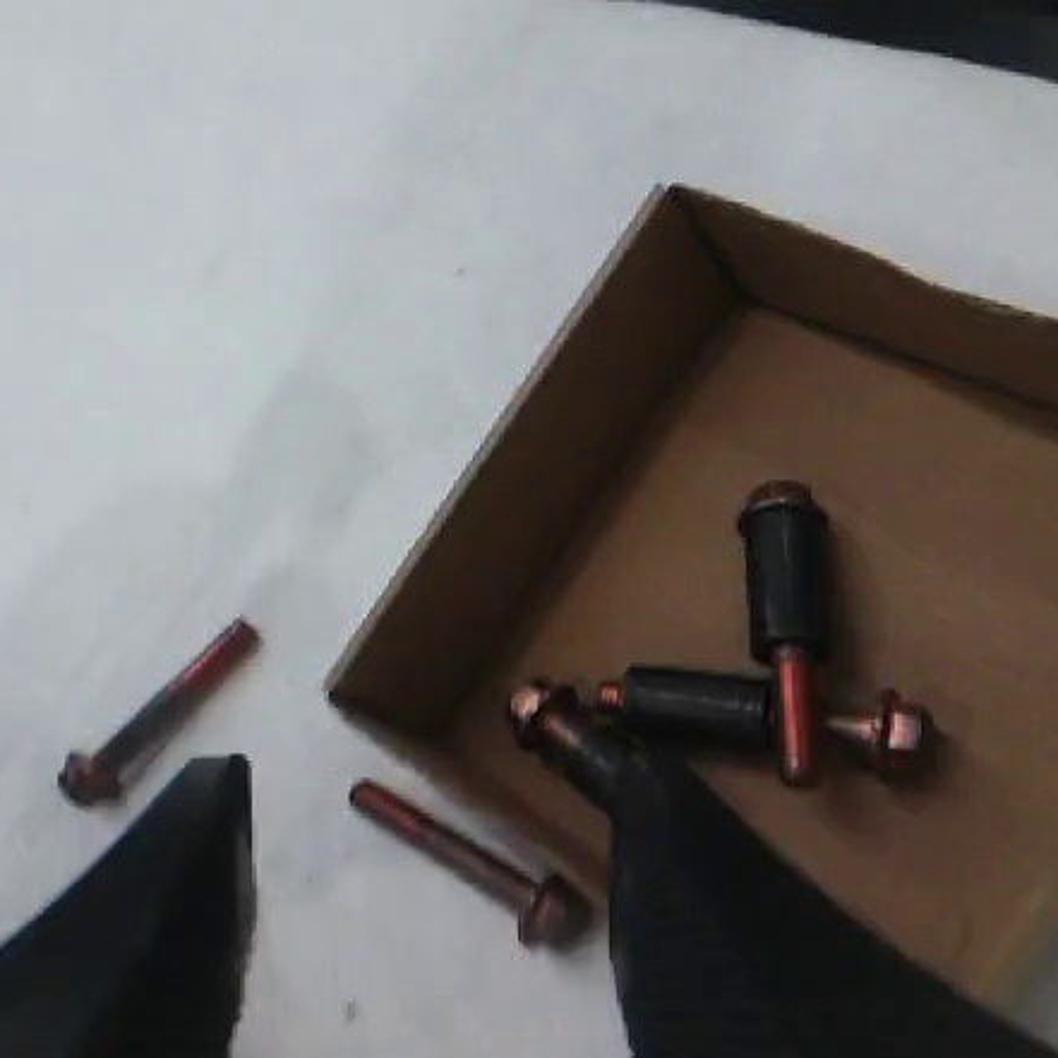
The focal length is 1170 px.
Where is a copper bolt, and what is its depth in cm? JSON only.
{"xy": [550, 910], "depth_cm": 27.5}
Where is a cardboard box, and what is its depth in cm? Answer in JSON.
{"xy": [982, 445], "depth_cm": 26.9}
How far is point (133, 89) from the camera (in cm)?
47.4
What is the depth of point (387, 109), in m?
0.401
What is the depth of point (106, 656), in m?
0.375
